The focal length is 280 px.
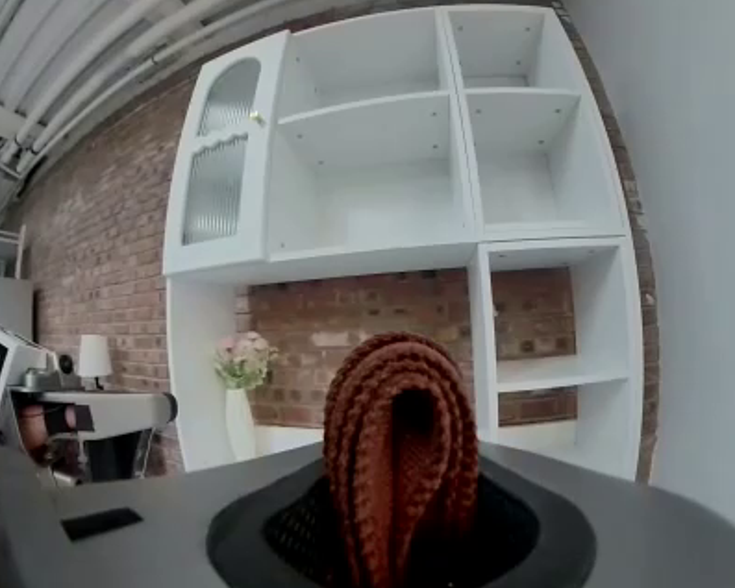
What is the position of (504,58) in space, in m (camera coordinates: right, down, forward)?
(0.390, -0.723, 0.634)

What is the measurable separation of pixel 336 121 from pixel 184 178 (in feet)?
1.343

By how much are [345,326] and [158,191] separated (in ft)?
3.624

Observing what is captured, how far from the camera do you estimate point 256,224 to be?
55.5 centimetres

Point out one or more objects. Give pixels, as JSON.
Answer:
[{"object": "rust-red knitted cloth", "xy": [397, 457]}]

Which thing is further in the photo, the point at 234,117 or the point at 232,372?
the point at 232,372

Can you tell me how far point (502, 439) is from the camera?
63.2 cm

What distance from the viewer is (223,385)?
0.768 meters

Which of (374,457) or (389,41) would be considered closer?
(374,457)

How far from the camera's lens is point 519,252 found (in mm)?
466

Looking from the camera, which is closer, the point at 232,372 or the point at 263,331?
the point at 232,372

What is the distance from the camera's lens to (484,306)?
45.3 centimetres

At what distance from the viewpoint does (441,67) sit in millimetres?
594

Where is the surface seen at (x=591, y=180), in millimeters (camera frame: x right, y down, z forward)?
(466, -247, 456)

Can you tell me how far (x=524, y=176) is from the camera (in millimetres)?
673

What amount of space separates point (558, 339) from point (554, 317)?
65 mm

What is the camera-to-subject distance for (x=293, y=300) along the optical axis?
2.931ft

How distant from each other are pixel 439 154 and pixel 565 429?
835 millimetres
